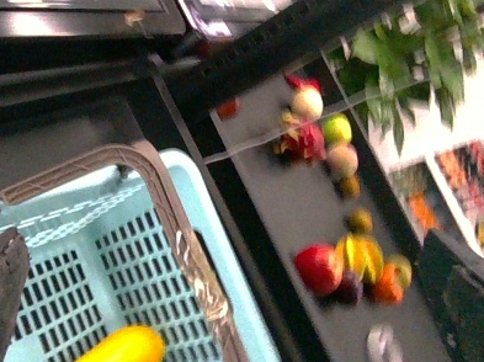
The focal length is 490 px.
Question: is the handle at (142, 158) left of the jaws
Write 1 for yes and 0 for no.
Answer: 1

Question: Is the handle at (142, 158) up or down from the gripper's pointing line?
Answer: Down.

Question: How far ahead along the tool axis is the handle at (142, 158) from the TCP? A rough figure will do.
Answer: Approximately 22 cm.

